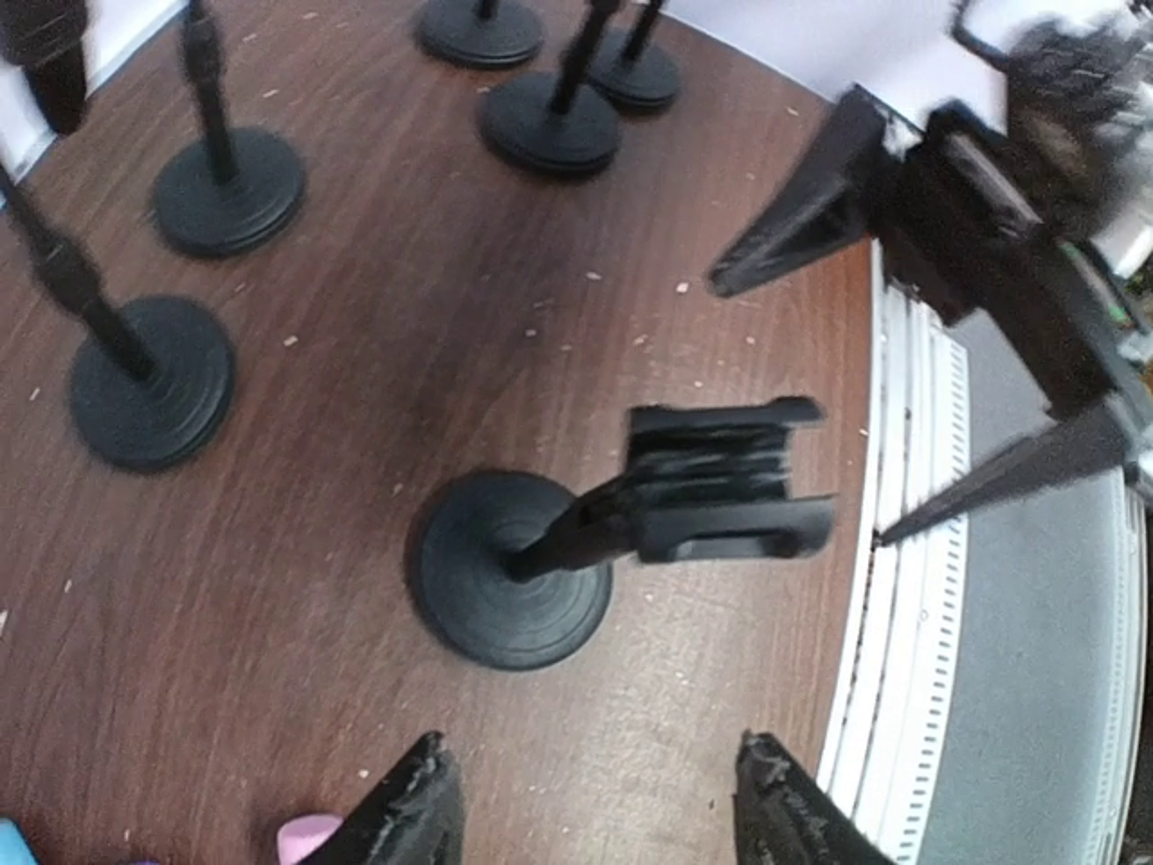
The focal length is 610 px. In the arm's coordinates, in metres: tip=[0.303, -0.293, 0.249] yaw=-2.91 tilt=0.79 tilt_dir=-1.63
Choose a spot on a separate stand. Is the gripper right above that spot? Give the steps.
Separate stand: at (229, 190)
Where the gripper would land: (472, 683)
Offset right in the image ≈ -0.192 m
Offset up in the image ≈ 0.284 m
Image right, in the arm's axes = (cos(yaw), sin(yaw)) = (cos(-2.91), sin(-2.91)) = (-0.973, -0.230)
Image up, in the arm's axes = (-sin(yaw), cos(yaw)) = (0.230, -0.973)
Move = offset right × image right + offset up × image up = -0.192 × (-0.973, -0.230) + 0.284 × (0.230, -0.973) = (0.252, -0.232) m
Goal = tip + move = (0.303, -0.293) + (0.252, -0.232) = (0.555, -0.525) m
Length of the move = √(0.252² + (-0.232)²) = 0.343 m
Lined up (within 0.02 m)? 0.343 ≥ 0.02, so no
